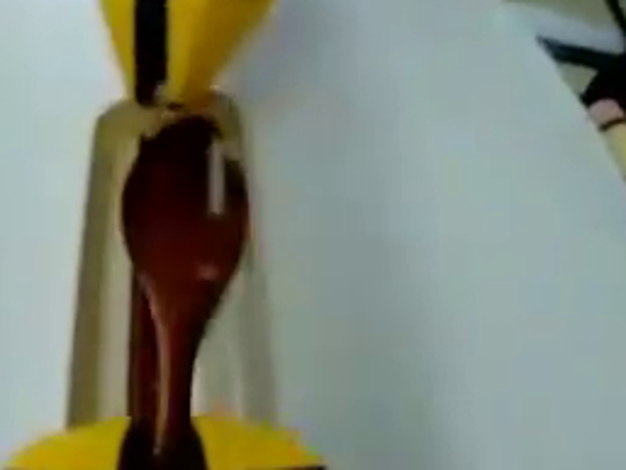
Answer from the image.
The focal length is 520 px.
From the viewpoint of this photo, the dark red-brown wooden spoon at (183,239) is 14.4 cm away.
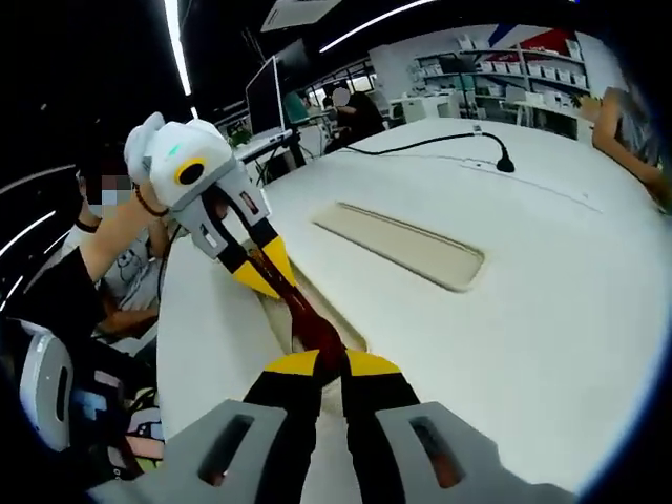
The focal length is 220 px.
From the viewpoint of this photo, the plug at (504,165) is 27.6 cm away.
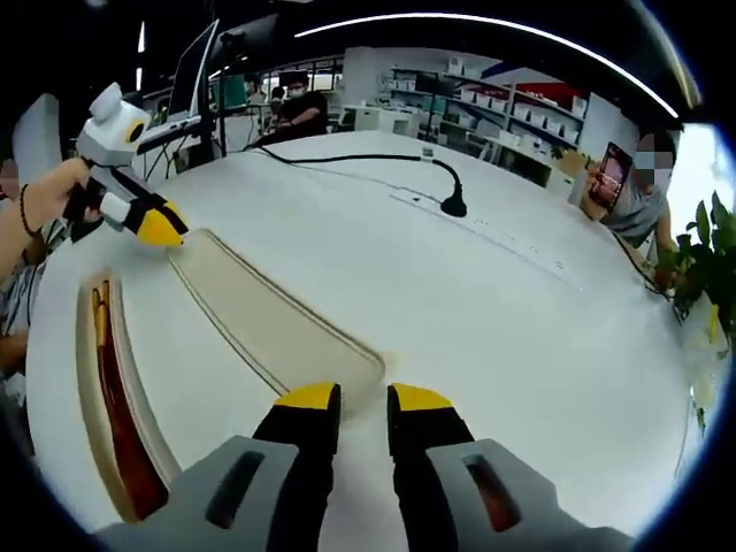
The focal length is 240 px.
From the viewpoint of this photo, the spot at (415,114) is 318.8 cm away.
